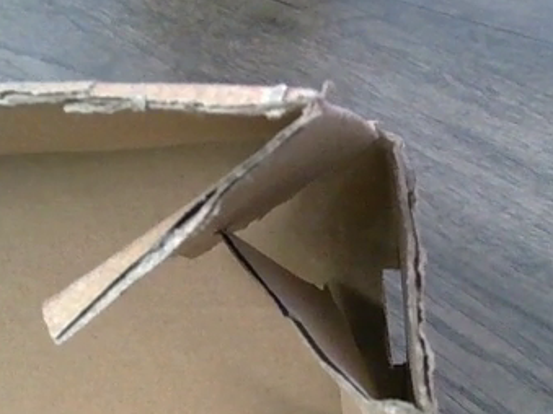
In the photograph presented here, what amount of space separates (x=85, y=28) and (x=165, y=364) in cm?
27.9

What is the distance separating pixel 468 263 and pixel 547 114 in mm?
80

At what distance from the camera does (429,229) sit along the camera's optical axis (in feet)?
0.676

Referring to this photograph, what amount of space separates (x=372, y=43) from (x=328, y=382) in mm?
196

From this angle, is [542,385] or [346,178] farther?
[542,385]

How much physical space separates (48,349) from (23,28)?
0.297 metres

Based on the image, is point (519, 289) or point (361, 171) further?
point (519, 289)

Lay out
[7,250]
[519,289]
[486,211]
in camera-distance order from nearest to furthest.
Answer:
[7,250], [519,289], [486,211]

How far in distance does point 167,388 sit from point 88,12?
0.300 m

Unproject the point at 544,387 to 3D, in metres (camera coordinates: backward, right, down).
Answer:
(-0.158, 0.068, 0.046)

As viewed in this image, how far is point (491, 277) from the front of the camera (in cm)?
18.7

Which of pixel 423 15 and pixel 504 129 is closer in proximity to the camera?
pixel 504 129

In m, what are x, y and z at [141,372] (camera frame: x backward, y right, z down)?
(-0.155, -0.033, 0.041)

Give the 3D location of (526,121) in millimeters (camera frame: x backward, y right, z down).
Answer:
(-236, 94, -32)

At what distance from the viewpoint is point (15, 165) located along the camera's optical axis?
11.8cm

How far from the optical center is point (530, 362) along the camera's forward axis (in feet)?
0.537

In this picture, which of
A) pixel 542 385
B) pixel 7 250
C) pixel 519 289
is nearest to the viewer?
pixel 7 250

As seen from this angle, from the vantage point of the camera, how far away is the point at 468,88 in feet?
0.846

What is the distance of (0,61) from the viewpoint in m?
0.368

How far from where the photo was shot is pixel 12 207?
0.412 feet

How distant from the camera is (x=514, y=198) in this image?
20.8 cm

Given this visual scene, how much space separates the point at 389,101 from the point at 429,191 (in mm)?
58

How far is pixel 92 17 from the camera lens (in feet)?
1.270
